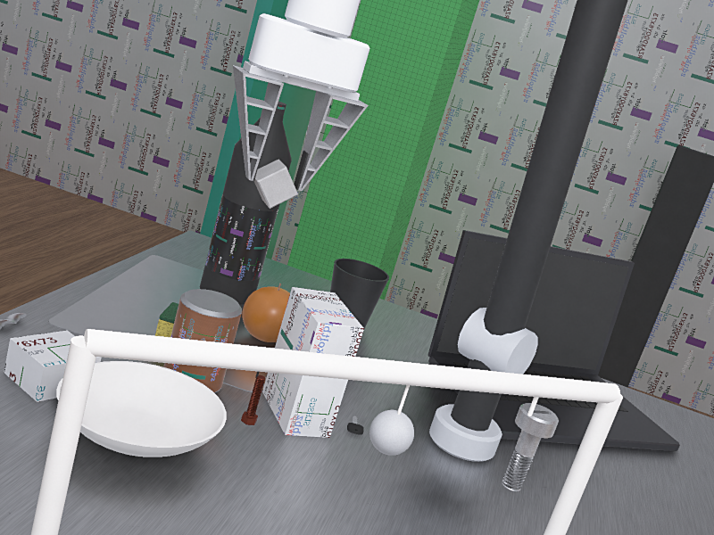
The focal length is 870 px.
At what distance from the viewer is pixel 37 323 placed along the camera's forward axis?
1097 millimetres

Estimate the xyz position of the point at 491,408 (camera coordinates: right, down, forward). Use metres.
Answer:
(0.166, 0.175, 1.079)

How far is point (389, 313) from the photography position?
4.952 feet

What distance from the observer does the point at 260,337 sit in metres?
1.22

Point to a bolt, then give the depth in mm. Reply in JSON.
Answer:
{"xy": [250, 415], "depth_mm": 563}

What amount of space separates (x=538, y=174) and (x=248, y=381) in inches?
17.48

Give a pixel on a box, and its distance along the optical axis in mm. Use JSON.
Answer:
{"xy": [316, 333], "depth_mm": 971}

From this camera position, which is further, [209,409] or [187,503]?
[209,409]

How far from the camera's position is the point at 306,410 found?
1006mm

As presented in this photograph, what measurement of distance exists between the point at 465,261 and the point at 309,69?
73.2cm

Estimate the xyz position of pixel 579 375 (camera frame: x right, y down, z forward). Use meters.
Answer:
(0.371, 0.181, 1.451)

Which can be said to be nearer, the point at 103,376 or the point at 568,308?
the point at 103,376

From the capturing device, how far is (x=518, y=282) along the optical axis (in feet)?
3.33

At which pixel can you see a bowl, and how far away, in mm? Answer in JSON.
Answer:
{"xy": [149, 410], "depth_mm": 967}

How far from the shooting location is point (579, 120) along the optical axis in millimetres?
945

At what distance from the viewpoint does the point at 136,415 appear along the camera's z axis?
951 mm

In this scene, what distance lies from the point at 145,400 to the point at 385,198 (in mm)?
1903

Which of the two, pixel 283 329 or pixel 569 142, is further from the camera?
pixel 283 329

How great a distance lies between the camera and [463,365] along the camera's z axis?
1.34 meters

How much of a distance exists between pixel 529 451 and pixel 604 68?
0.46 metres
